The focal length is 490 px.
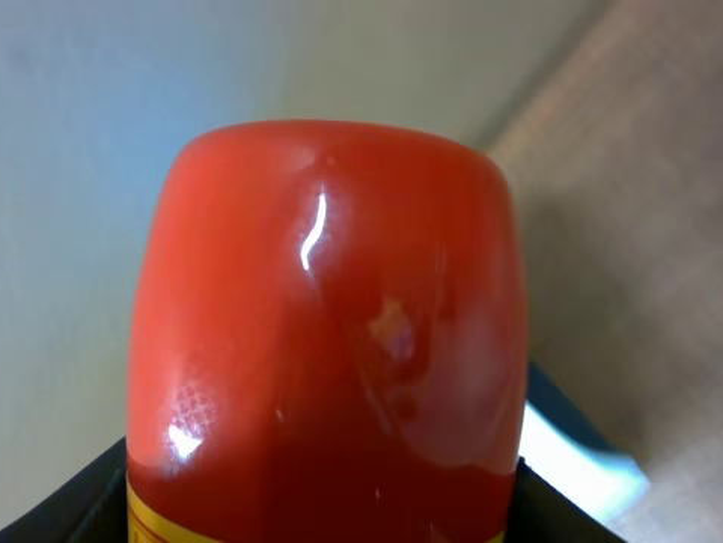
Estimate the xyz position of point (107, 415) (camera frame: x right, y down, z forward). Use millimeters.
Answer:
(-141, 80, 258)

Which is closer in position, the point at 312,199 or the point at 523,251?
the point at 312,199

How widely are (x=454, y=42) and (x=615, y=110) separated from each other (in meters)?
0.083

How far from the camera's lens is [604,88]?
8.93 inches

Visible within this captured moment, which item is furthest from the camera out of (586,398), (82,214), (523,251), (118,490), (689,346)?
(523,251)

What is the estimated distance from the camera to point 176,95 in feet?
0.505

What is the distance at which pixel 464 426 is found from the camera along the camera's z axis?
6.9 cm

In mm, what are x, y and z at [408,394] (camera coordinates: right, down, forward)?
(6, 16, 66)

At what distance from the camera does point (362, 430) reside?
63mm

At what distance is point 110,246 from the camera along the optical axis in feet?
0.596

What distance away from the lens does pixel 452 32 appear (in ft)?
0.610

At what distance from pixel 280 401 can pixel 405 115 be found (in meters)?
0.167

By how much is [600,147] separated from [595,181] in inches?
0.61

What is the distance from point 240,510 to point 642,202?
0.679ft

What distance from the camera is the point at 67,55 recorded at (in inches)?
5.11

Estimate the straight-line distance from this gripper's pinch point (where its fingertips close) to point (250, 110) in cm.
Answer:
12.2

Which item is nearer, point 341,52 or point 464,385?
point 464,385

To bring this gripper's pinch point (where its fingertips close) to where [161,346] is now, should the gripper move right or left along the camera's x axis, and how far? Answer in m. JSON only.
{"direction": "left", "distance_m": 0.019}

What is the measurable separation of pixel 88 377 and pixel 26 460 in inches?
3.13

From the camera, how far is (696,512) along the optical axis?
0.611ft

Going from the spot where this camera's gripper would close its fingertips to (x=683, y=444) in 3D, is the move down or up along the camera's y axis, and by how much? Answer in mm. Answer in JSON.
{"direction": "down", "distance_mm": 29}

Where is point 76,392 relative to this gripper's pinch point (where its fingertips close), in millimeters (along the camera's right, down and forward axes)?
(-134, 27, 138)

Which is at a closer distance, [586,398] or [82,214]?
[82,214]

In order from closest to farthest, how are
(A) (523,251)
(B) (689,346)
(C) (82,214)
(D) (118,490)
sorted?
(D) (118,490)
(C) (82,214)
(B) (689,346)
(A) (523,251)

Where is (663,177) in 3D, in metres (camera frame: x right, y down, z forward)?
(0.120, -0.038, 0.207)

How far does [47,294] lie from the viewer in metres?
0.183

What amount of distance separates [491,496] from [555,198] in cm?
19.2
